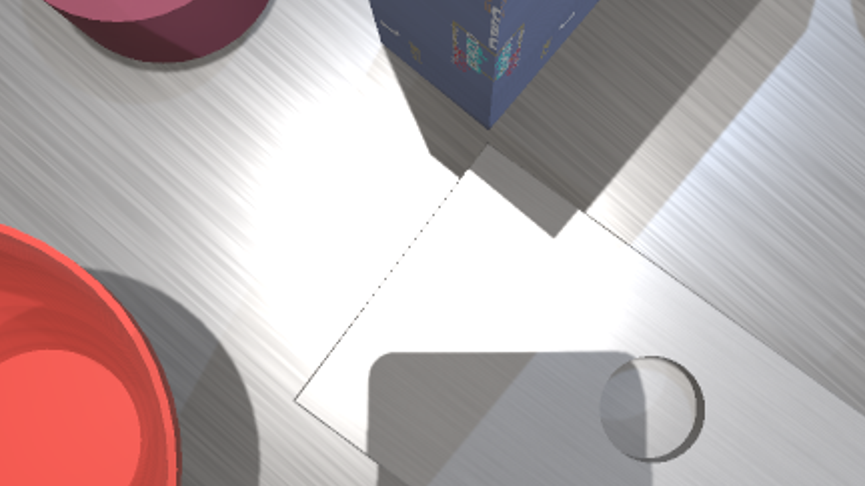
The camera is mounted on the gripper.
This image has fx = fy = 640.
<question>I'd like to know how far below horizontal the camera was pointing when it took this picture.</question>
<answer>81 degrees</answer>
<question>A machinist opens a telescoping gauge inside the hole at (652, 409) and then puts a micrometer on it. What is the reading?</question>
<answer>2.2 cm</answer>
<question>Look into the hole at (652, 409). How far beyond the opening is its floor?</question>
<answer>0.5 cm</answer>
